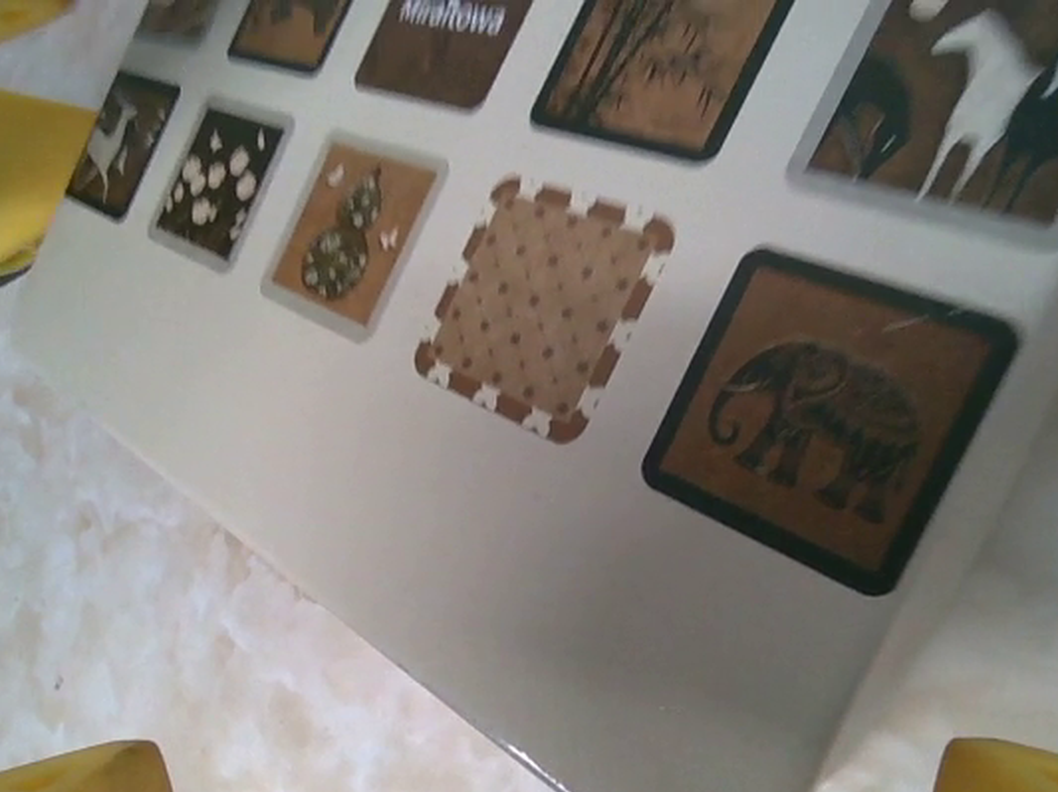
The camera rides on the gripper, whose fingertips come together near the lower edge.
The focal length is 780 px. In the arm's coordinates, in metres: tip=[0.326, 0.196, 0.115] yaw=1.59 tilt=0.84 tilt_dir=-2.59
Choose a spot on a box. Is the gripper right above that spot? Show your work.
Box: at (608, 675)
Going straight down, the gripper lands at: (625, 764)
Offset right in the image: about -0.003 m
Offset up in the image: about 0.013 m
Image right, in the arm's axes = (cos(yaw), sin(yaw)) = (cos(1.59), sin(1.59)) = (-0.019, 1.000)
Image up, in the arm's axes = (-sin(yaw), cos(yaw)) = (-1.000, -0.019)
Move = offset right * image right + offset up * image up = -0.003 * (-0.019, 1.000) + 0.013 * (-1.000, -0.019) = (-0.013, -0.003) m
New position = tip + move = (0.326, 0.196) + (-0.013, -0.003) = (0.313, 0.193) m
Distance to move = sqrt((-0.013)^2 + (-0.003)^2) = 0.013 m
Lined up (within 0.02 m)? 0.013 < 0.02, so yes
